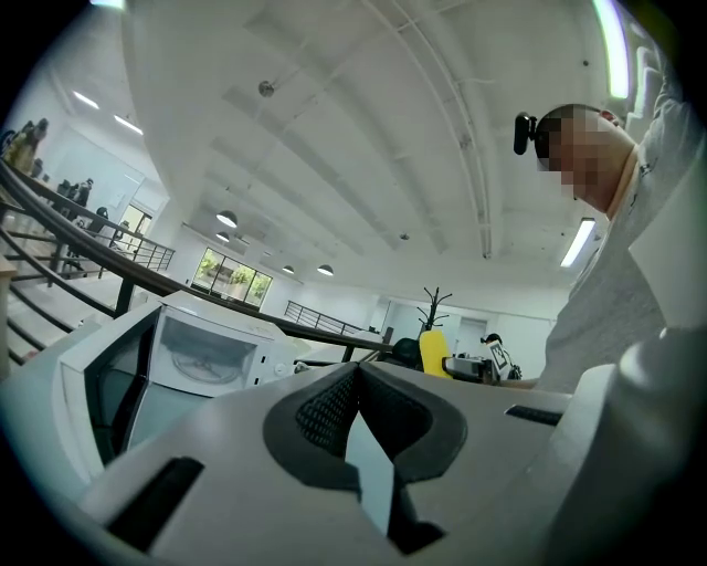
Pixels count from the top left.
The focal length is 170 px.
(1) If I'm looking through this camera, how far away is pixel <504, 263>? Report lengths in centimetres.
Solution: ~310.3cm.
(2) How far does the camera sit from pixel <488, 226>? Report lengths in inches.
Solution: ~94.3in.
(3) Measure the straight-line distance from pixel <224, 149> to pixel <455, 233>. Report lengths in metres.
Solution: ~5.567m.
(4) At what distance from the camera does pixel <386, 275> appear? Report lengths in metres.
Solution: ~4.996m.
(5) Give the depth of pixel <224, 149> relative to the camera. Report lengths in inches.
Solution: ~101.7in.
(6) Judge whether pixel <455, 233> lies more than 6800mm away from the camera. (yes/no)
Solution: No.
